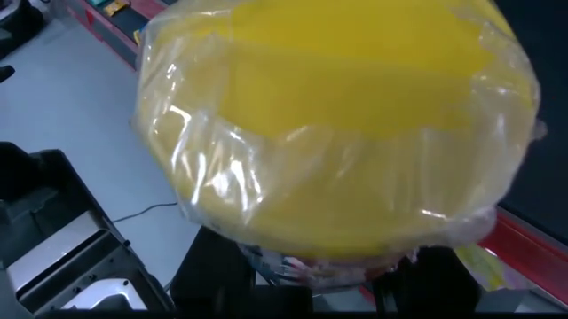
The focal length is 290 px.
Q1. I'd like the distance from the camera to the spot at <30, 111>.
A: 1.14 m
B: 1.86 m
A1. B: 1.86 m

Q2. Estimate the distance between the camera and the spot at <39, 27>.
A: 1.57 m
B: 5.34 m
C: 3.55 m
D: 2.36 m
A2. D: 2.36 m

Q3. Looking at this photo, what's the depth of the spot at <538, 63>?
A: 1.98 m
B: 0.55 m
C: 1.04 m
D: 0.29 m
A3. D: 0.29 m

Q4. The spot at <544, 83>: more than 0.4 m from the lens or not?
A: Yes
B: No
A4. B: No

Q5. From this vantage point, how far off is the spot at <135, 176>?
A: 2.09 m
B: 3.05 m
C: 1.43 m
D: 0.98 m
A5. C: 1.43 m

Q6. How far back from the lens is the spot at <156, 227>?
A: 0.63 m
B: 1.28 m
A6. B: 1.28 m

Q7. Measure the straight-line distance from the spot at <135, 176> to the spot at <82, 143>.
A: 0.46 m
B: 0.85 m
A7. A: 0.46 m

